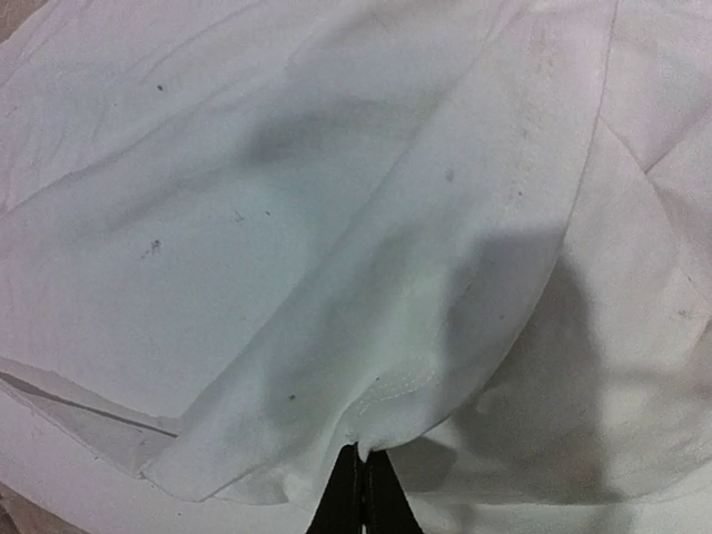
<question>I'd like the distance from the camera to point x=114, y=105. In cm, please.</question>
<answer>14.3cm from the camera.</answer>
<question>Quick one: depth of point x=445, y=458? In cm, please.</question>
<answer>The camera is 10.9cm from point x=445, y=458.</answer>
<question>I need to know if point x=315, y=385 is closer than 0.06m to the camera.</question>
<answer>No</answer>
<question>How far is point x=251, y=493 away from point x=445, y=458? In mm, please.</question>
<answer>~72mm</answer>
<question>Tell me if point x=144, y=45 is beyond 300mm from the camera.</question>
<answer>No</answer>
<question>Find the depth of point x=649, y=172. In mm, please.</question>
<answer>About 91mm from the camera.</answer>
